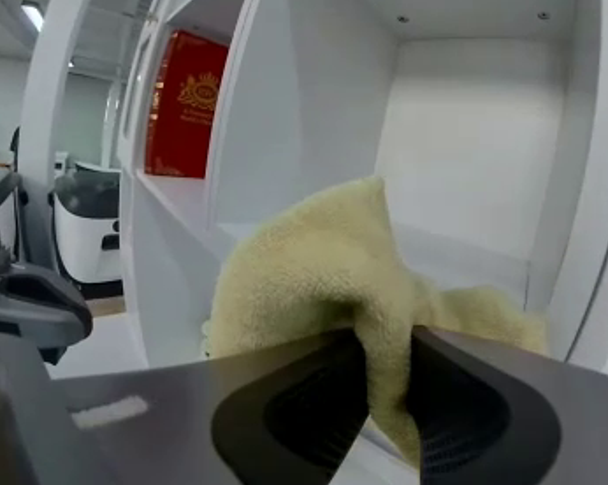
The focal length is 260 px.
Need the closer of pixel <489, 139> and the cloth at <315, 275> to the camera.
The cloth at <315, 275>.
